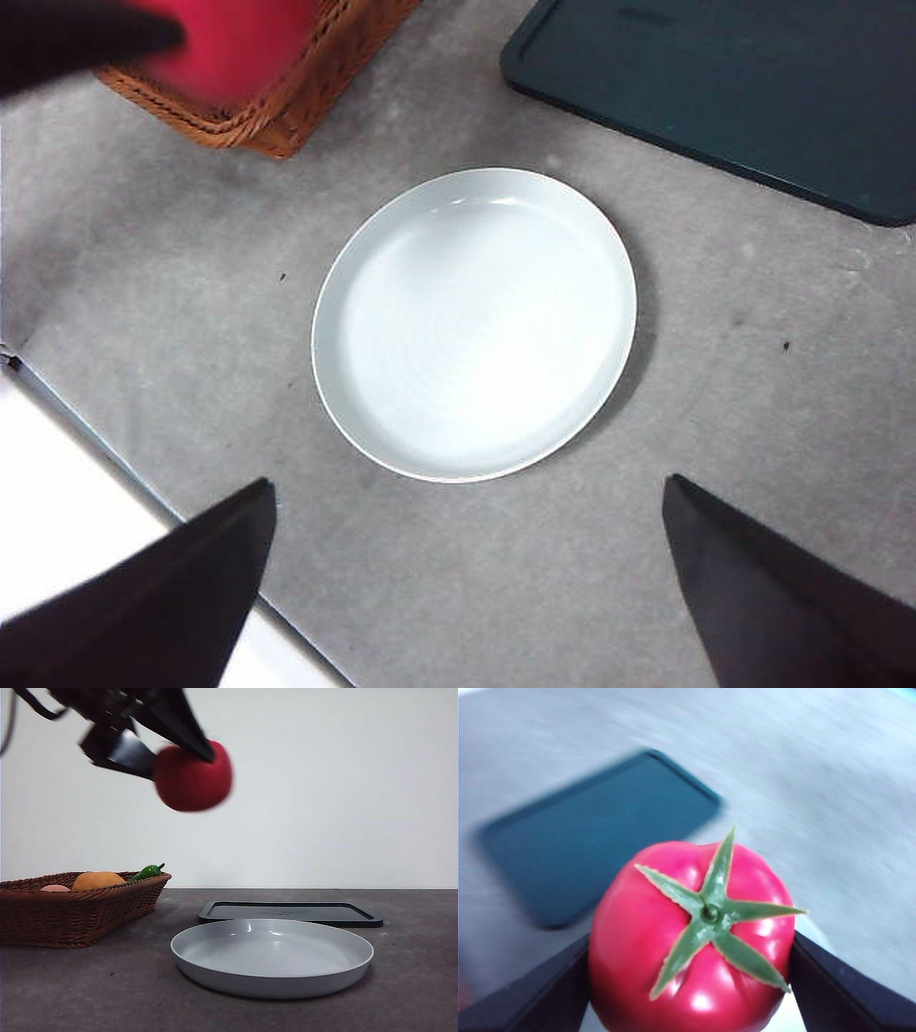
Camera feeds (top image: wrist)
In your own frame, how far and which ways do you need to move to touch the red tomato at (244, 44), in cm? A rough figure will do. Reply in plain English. The move is 8 cm left, 9 cm up and 16 cm forward.
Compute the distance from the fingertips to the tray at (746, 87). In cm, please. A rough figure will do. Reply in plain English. Around 34 cm, I'd say.
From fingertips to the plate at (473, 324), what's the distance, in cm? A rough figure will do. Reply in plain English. Estimated at 25 cm.
